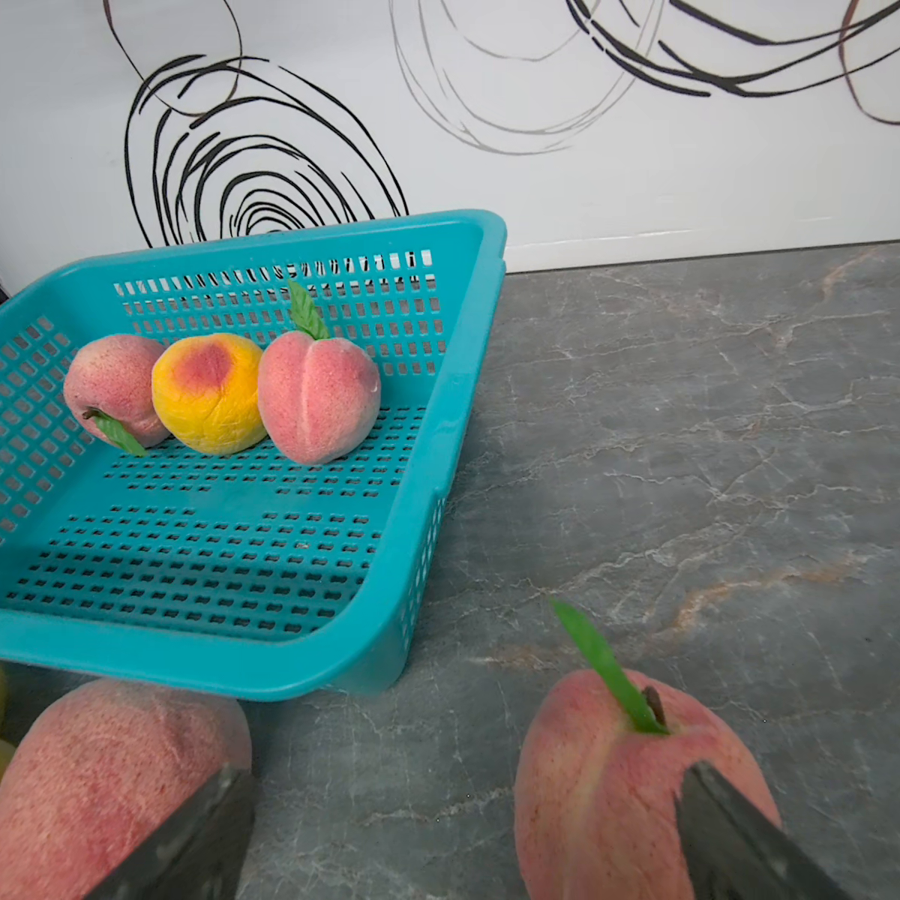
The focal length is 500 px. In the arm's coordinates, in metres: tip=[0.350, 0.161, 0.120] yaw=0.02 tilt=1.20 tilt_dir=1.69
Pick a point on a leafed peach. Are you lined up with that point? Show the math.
Leafed peach: at (610, 779)
Going straight down, the gripper lands at: (524, 802)
Gap right in the image ≈ 0.025 m
Gap up in the image ≈ 0.001 m
Image right, in the arm's axes = (cos(yaw), sin(yaw)) = (cos(0.02), sin(0.02)) = (1.000, 0.020)
Image up, in the arm's axes = (-sin(yaw), cos(yaw)) = (-0.020, 1.000)
Move = gap right × image right + gap up × image up = 0.025 × (1.000, 0.020) + 0.001 × (-0.020, 1.000) = (0.025, 0.002) m
New position = tip + move = (0.350, 0.161) + (0.025, 0.002) = (0.375, 0.163) m
Distance to move = √(0.025² + 0.002²) = 0.025 m
Lined up (within 0.02 m)? 0.025 ≥ 0.02, so no
